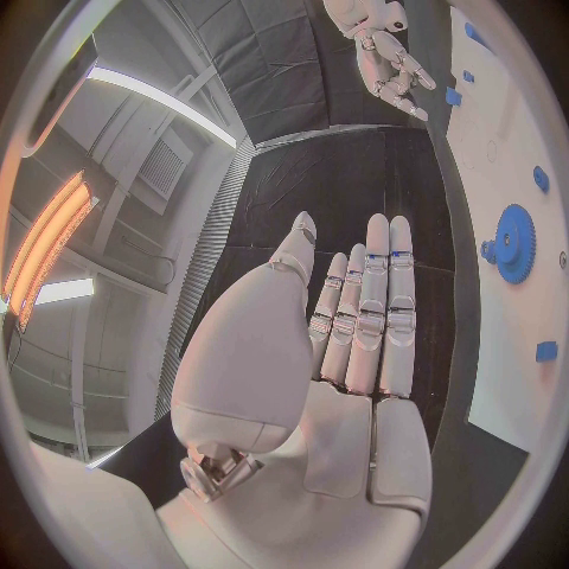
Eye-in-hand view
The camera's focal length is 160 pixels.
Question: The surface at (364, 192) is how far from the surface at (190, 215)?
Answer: Straight line: 5.6ft.

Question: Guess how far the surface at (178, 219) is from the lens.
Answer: Looks like 5.0ft.

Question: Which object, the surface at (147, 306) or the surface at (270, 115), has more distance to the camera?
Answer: Looks like the surface at (147, 306).

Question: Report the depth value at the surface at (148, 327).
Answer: The surface at (148, 327) sits about 4.1ft away.

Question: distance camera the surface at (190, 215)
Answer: Estimated at 5.1ft.

